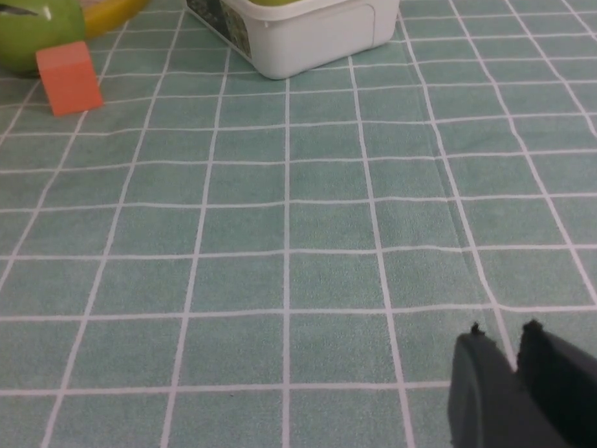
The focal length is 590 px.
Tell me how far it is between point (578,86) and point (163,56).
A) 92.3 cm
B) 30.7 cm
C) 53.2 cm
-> B) 30.7 cm
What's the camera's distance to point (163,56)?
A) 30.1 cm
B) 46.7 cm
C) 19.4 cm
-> B) 46.7 cm
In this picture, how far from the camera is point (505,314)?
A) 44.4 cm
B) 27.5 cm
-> B) 27.5 cm
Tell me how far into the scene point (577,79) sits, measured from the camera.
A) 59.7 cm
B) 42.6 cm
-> B) 42.6 cm
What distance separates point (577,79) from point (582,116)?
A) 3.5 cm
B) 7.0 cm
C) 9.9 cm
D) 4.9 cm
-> D) 4.9 cm
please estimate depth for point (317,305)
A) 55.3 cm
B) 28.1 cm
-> B) 28.1 cm
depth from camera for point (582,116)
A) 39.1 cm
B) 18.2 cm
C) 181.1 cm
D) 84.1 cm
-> A) 39.1 cm
